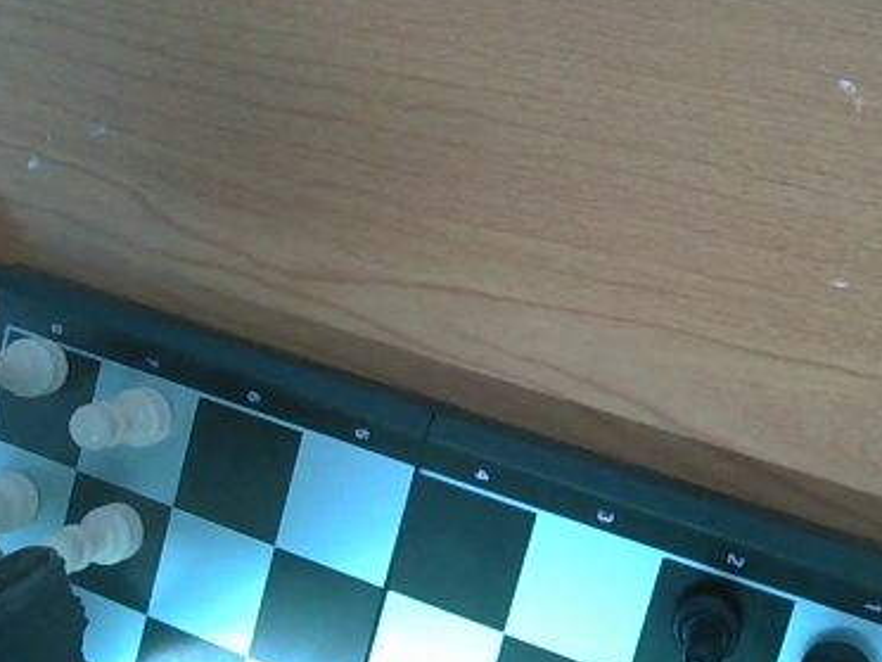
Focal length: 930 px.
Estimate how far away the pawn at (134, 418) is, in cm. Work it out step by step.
Physical size ≈ 2.6 cm
Opposite edges: (69, 429), (170, 412)
Size in pixels = √((170 - 69)² + (429 - 412)²) = 102 px
Depth = focal length × physical size / size in pixels = 930 × 2.6 / 102 = 23.7 cm
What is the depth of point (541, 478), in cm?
22.8
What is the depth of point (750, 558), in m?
0.22
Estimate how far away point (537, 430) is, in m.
0.24
